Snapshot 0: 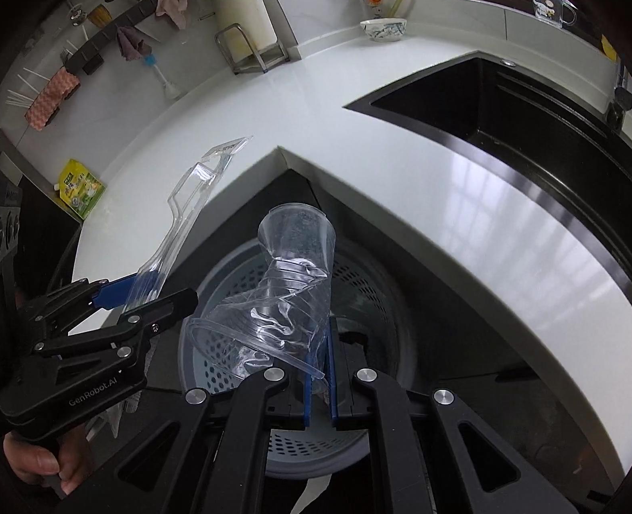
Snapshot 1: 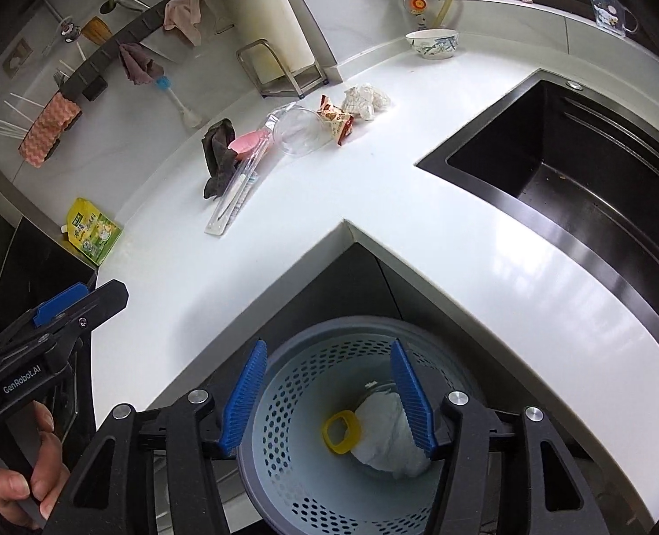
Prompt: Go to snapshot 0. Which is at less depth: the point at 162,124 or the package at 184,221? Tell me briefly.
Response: The package at 184,221, by the look of it.

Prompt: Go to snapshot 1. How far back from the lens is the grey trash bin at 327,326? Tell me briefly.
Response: Around 27.9 cm.

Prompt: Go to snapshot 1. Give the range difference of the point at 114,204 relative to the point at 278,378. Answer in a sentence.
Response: It's 26.0 cm deeper.

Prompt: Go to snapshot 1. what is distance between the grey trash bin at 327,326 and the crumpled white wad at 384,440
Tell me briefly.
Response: 27.0 cm or so.

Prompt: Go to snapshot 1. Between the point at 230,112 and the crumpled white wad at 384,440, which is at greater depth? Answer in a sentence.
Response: The point at 230,112 is more distant.

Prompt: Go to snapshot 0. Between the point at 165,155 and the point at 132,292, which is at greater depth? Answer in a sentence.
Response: The point at 165,155 is farther.

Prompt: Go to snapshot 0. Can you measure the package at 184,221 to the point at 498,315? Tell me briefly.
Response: Estimated: 20.9 cm.

